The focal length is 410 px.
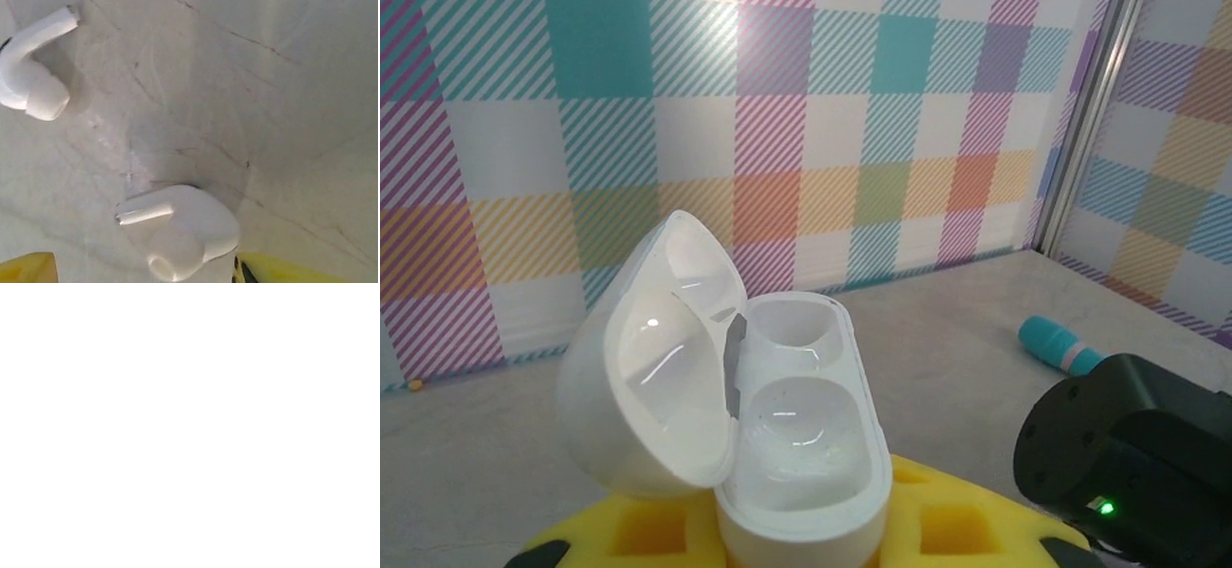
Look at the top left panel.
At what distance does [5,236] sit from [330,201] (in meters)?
0.100

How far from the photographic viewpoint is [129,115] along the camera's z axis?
4.22 inches

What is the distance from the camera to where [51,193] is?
0.121 metres

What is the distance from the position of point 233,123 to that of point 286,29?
2.4cm

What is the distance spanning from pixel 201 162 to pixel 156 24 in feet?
0.119

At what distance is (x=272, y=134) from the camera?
0.096 m

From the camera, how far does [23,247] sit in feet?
0.423

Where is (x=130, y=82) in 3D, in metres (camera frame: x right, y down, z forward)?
(-0.015, -0.015, 0.106)

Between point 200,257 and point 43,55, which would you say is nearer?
point 200,257

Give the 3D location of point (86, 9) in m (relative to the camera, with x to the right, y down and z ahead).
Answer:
(-0.028, -0.036, 0.106)

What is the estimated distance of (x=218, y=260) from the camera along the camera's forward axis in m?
0.106

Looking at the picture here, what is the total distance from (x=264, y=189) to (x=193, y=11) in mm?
45

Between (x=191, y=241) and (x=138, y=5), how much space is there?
0.192 ft

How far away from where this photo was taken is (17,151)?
4.83 inches

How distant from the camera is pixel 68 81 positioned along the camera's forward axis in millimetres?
112

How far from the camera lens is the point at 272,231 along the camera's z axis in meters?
0.100

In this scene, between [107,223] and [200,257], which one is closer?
[200,257]

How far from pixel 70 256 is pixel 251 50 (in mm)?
80

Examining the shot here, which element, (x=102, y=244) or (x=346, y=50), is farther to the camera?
(x=102, y=244)

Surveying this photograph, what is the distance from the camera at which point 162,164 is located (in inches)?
4.20

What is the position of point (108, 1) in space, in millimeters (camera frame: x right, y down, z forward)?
(-21, -37, 104)
